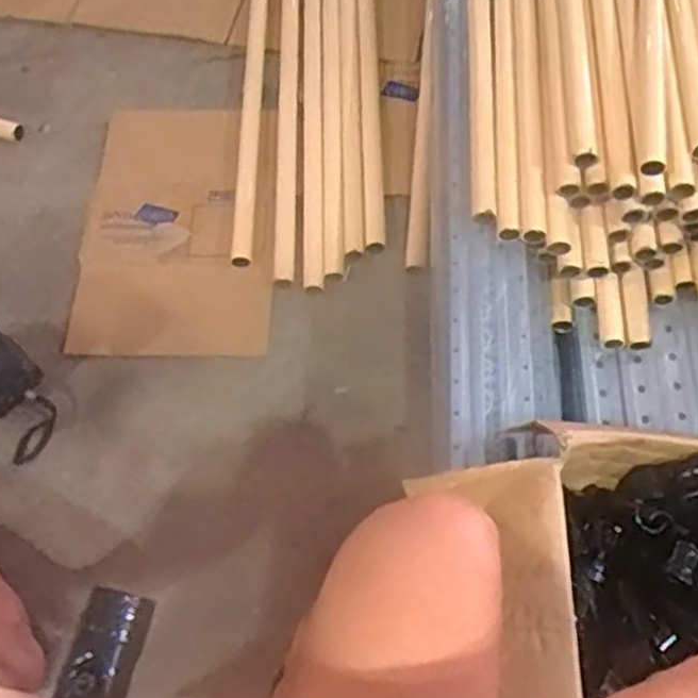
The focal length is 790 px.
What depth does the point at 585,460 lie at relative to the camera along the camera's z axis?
71.6 cm

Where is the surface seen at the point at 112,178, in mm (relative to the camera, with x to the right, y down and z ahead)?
(-324, -234, 1083)

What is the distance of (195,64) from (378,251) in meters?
0.449

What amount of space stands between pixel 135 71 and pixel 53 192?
0.768 ft

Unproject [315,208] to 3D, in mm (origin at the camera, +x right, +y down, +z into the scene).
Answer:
(-45, -191, 1072)

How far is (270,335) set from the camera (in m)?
1.017

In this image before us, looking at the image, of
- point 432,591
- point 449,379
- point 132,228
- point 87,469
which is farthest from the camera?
point 132,228

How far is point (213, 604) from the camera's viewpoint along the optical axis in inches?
34.58

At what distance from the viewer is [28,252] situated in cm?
103.8

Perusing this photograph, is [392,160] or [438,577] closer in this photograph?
[438,577]

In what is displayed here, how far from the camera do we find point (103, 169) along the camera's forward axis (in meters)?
1.085

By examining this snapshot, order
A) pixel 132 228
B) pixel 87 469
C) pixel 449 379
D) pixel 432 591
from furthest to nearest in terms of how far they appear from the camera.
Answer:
pixel 132 228 → pixel 87 469 → pixel 449 379 → pixel 432 591

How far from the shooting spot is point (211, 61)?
48.48 inches

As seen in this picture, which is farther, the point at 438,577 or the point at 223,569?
the point at 223,569

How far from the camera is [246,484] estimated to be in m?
0.917

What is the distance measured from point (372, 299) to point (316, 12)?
20.52 inches

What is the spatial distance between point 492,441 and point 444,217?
11.18 inches

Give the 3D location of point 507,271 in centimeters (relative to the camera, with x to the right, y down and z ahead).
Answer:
(17.3, -8.5, 86.7)

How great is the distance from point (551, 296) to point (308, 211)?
34.7 centimetres

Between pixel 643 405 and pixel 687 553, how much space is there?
229 millimetres

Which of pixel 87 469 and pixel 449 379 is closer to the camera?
pixel 449 379

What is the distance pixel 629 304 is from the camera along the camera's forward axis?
2.929 feet

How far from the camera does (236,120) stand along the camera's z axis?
1.177 metres
